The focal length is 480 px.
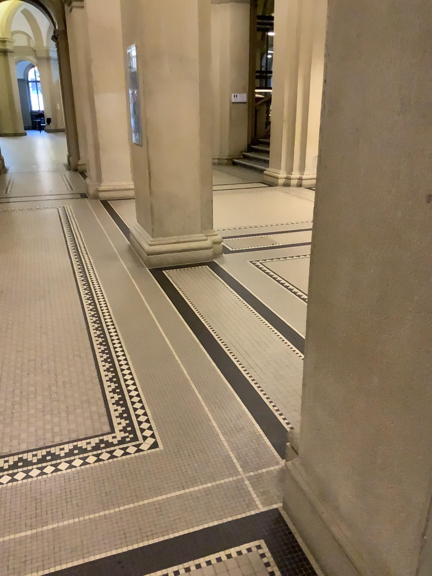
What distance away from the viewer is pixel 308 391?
1.70 meters

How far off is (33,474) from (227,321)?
1.84 m

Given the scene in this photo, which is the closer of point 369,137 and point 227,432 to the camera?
point 369,137

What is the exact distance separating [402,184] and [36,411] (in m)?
2.22

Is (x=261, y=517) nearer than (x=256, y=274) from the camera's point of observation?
Yes

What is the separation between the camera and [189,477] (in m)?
2.12

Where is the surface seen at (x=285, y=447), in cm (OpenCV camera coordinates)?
(32, 76, 217)

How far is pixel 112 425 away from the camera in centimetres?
246

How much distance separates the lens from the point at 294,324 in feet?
11.7

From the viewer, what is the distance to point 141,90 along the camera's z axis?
445 centimetres

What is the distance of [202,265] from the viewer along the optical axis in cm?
480

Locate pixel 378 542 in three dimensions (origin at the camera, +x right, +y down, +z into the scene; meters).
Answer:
(0.47, 0.76, 1.39)

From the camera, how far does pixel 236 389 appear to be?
2775 mm

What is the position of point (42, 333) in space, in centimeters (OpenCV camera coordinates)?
(-125, 37, 345)

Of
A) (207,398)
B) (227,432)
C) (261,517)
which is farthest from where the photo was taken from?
(207,398)

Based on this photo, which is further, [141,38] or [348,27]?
[141,38]

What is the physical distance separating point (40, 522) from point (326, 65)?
1.94 m

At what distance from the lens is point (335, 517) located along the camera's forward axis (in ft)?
5.24

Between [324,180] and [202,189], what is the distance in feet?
11.9

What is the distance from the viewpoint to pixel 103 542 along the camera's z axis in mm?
1799

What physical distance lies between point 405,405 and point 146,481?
4.32 ft

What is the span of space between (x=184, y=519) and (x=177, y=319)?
190cm

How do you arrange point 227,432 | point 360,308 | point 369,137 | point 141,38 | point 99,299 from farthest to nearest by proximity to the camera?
point 141,38
point 99,299
point 227,432
point 360,308
point 369,137
